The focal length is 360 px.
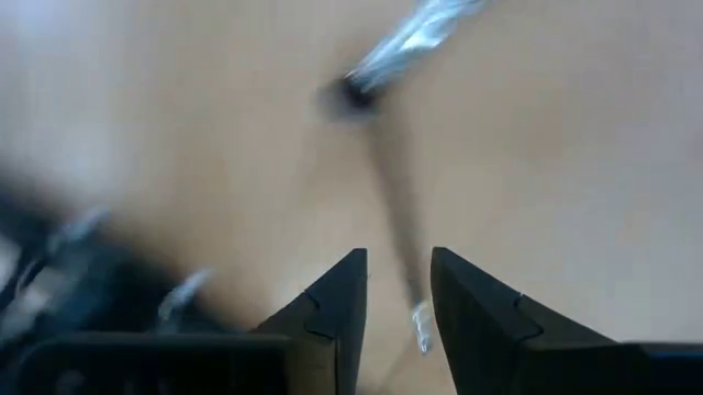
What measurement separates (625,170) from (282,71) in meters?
0.168

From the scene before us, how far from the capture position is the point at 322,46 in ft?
0.578

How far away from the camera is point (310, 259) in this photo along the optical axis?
0.238 meters

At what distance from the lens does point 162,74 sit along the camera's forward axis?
0.730 ft

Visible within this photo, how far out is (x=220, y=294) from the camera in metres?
0.294

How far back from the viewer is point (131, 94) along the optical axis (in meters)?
0.240

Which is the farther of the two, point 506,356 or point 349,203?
point 349,203

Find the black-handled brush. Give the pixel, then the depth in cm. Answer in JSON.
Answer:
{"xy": [392, 188], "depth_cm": 19.3}

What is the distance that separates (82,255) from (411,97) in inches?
11.82

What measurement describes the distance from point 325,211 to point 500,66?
0.122 m

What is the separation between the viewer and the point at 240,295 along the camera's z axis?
284mm

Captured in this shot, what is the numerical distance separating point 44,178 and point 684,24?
0.450 metres

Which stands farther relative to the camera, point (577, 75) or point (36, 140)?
point (36, 140)

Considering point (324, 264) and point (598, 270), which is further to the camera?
point (324, 264)

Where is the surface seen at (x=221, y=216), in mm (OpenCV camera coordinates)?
(-96, 11, 255)

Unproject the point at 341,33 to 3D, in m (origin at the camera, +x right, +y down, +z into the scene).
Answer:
(-0.007, -0.080, 0.170)

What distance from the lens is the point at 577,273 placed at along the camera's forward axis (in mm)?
173

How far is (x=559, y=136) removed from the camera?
15.2 centimetres
